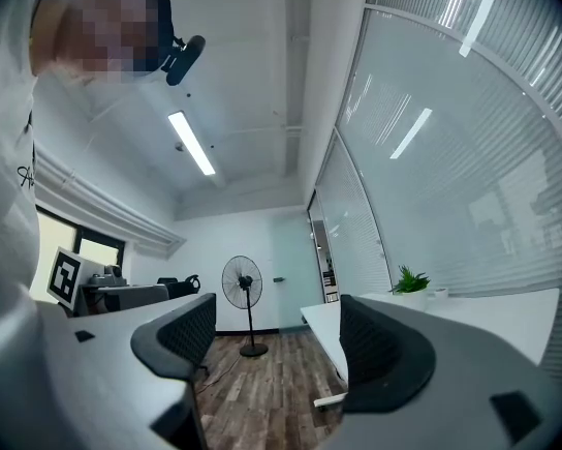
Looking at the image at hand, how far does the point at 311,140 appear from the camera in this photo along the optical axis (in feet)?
7.007

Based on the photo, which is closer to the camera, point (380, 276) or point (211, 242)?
point (380, 276)

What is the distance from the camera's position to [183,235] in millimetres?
3111

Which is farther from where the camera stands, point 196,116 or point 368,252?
point 196,116

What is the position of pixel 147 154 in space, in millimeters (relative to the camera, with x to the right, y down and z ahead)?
(-2466, -1291, 2194)

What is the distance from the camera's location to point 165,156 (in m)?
2.399

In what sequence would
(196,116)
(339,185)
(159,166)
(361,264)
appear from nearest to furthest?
(361,264), (339,185), (196,116), (159,166)

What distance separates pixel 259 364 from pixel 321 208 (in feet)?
7.252

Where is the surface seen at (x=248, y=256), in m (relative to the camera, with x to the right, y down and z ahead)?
(-0.622, 0.599, 2.944)

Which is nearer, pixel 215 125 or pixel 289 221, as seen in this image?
pixel 215 125

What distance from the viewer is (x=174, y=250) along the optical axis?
3003mm

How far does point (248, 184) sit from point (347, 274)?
2812 mm

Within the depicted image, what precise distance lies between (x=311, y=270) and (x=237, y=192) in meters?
2.292

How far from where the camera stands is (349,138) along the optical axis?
3.930 ft

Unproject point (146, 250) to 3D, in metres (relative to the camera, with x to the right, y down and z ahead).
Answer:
(-2.548, 0.508, 2.394)

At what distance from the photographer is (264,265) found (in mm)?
2883

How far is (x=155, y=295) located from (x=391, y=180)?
1123mm

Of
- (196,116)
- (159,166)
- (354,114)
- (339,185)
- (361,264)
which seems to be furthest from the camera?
(159,166)

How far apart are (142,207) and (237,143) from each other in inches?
83.96

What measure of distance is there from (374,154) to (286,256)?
232.3 cm

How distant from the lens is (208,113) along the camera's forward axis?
1.939 metres

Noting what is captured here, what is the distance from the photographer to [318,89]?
4.827 ft

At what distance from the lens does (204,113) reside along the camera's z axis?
1915mm
